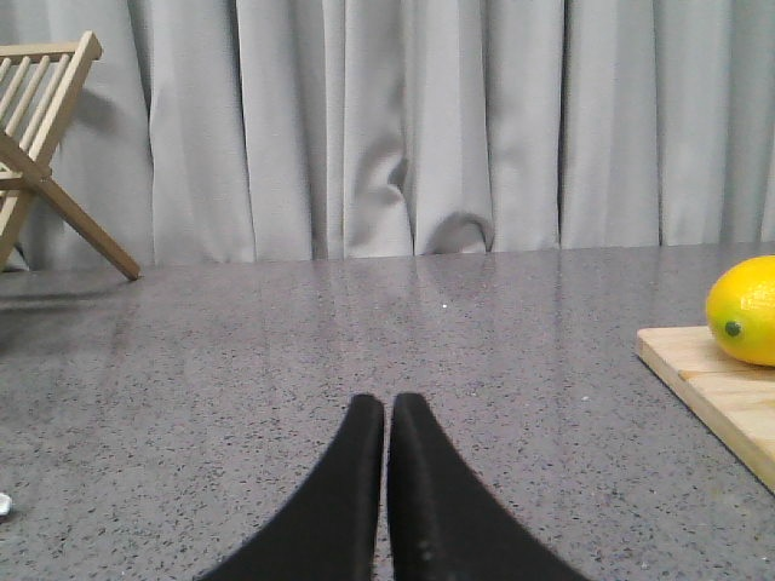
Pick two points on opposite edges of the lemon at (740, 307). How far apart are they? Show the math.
Physical size ≈ 5.7 cm
Endpoints: (740, 263), (740, 358)
Apparent size = 358 − 263 = 95 px
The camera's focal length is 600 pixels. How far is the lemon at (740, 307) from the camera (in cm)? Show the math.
Distance from the camera = focal length × physical size ÷ apparent size = 600 × 5.7 ÷ 95 = 36.0 cm
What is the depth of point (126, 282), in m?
0.682
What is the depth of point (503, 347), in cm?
44.5
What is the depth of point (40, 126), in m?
0.584
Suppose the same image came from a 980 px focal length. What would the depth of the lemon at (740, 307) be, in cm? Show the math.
Distance from the camera = focal length × physical size ÷ apparent size = 980 × 5.7 ÷ 95 = 58.8 cm
